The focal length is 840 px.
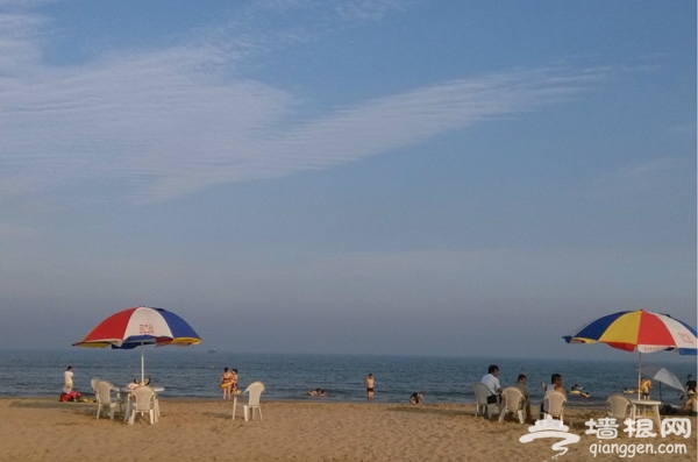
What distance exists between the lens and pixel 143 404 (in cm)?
1639

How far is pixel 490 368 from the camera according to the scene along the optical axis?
18.0 metres

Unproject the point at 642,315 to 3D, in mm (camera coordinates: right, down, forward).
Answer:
(5584, 1614, 15930)

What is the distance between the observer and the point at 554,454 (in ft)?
43.6

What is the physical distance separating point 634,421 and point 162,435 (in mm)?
8716

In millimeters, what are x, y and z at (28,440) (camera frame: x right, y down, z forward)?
(-5591, 3653, 14617)

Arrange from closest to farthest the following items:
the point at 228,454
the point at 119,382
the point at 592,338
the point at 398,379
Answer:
the point at 228,454
the point at 592,338
the point at 119,382
the point at 398,379

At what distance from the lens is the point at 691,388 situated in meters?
19.4

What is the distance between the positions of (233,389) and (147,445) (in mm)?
12710

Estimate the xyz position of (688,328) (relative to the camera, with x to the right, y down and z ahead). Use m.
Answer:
(6.46, 1.86, 15.96)

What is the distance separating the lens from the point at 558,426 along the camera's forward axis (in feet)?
51.2

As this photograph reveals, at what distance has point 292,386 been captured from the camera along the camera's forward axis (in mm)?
58406

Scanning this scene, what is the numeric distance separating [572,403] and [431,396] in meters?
11.4

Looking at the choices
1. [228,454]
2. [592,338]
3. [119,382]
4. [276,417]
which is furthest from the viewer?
[119,382]

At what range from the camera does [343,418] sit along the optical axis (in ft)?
61.3

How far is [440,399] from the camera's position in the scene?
3975cm

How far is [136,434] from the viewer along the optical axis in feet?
50.3

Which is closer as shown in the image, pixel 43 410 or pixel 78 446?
pixel 78 446

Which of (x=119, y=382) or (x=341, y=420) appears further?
(x=119, y=382)

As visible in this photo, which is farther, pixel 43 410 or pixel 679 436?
pixel 43 410

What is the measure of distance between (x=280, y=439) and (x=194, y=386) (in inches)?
1482

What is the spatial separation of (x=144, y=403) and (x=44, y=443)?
2462 mm

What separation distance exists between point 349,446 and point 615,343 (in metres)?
5.39
